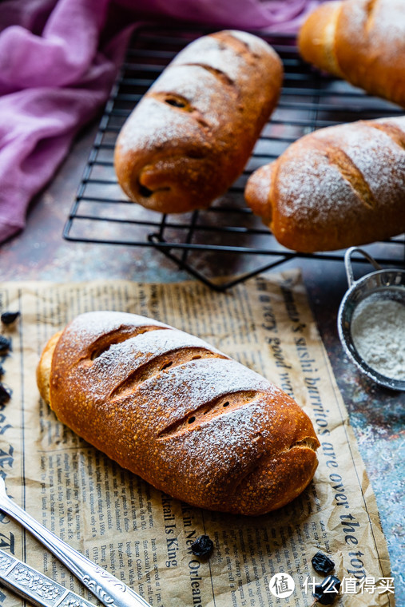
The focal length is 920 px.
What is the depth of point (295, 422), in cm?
50.9
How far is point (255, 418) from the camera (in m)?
0.499
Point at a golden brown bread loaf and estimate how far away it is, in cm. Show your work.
Pixel: (179, 412)
Edges: (47, 345), (308, 482)
Apparent size = √((308 − 47)² + (482 − 345)²) = 295 px
Physical size ≈ 16.5 cm
Depth = focal length × physical size ÷ apparent size = 920 × 16.5 ÷ 295 = 51.5 cm
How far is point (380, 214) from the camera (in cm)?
57.5
